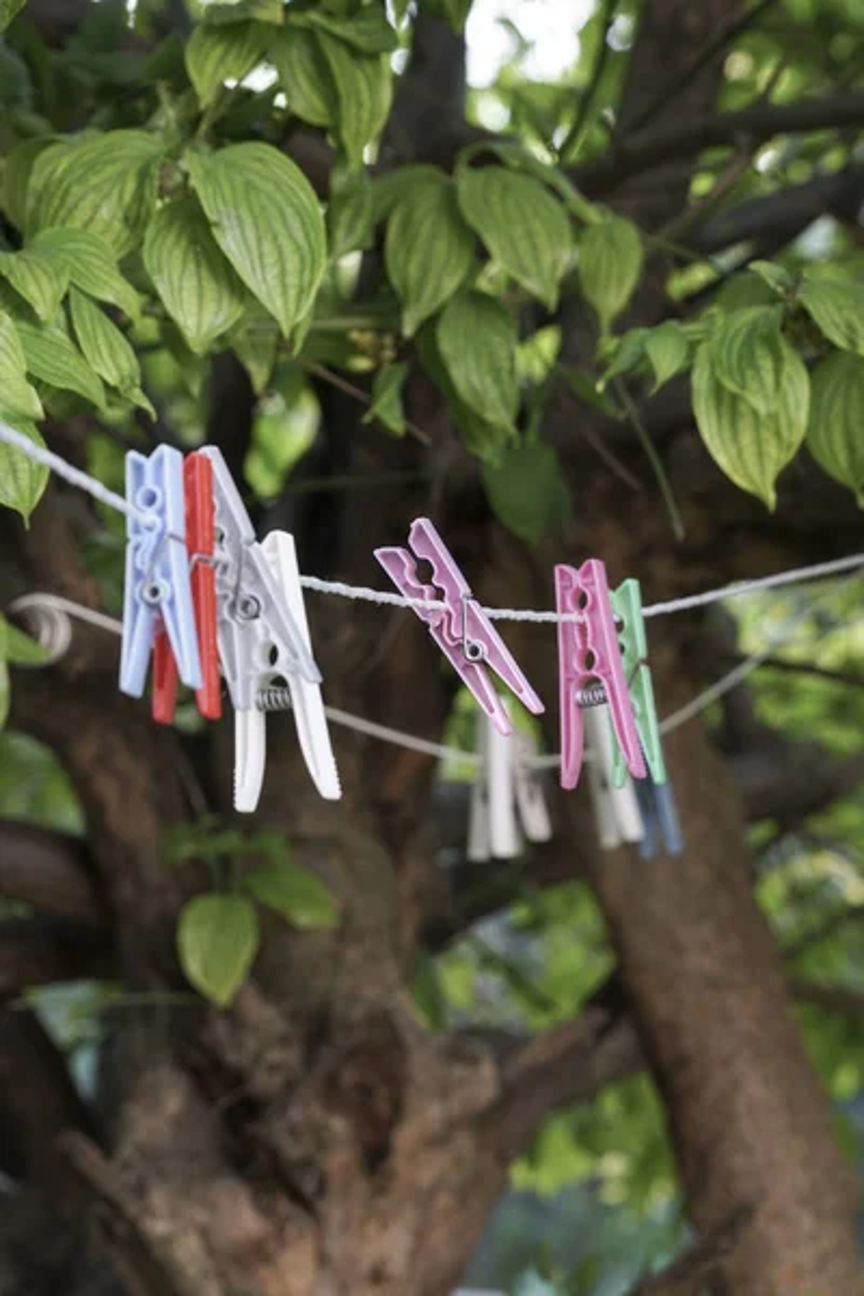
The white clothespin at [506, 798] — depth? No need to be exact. 99 cm.
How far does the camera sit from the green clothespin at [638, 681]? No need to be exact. 79 cm.
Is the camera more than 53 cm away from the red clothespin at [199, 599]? Yes.
